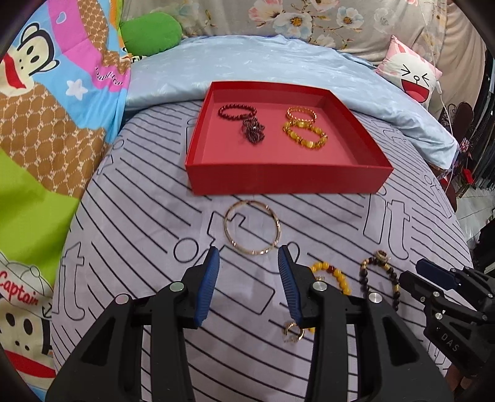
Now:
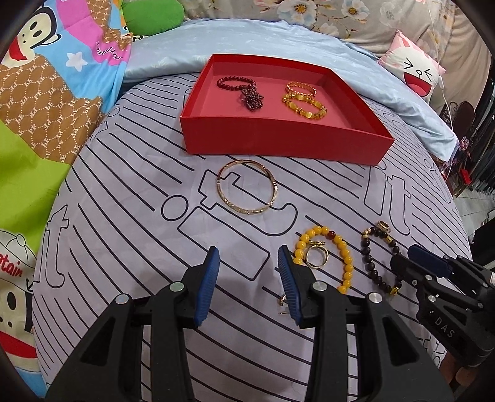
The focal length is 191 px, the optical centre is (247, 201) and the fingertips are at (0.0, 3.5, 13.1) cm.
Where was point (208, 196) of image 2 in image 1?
[216, 239]
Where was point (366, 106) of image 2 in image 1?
[366, 131]
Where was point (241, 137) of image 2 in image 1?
[245, 179]
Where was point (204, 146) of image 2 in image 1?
[210, 187]
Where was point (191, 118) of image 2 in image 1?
[196, 166]
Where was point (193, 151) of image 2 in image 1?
[199, 192]
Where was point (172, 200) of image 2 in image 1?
[183, 243]
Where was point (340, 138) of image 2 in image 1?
[341, 174]
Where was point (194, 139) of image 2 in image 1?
[199, 181]
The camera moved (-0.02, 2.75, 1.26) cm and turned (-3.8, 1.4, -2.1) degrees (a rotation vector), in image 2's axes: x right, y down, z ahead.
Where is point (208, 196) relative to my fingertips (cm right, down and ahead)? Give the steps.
Same point in image 1: (216, 239)
Lens distortion: small
Corrected for the turn = (216, 239) rotated by (3.8, -1.4, 2.1) degrees = (210, 225)
Disparity in y = 225 - 196 = 29 px
Pixels from centre = 225 - 201 = 24 px
Depth = (focal length * move down - pixels from centre * move ahead) / disparity = (191 * 2.75 - 24 * 1.26) / 29 = (525.25 - 30.24) / 29 = 495.01 / 29 = 17.1 cm
Right of the camera = (x - centre x) * depth / focal length = (208 - 247) * 17.1 / 191 = -3.5 cm
Down from the camera = (y - centre y) * depth / focal length = (196 - 201) * 17.1 / 191 = -0.4 cm
Offset = (right, down, depth) - fingertips = (-3.5, -0.4, 17.1) - (0.0, 3.5, 13.1) = (-3.5, -3.9, 4.0) cm
Between the fingers? no
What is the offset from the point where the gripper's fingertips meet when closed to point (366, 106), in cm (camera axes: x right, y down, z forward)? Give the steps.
Same point in image 1: (366, 131)
Lens distortion: too large to triangulate
Depth by eye: about 21.3 cm
Right of the camera: about 17.4 cm
Down from the camera: about -13.9 cm
Offset = (right, down, depth) - fingertips = (17.4, -13.9, 21.3) - (0.0, 3.5, 13.1) = (17.4, -17.4, 8.2) cm
Between the fingers? no
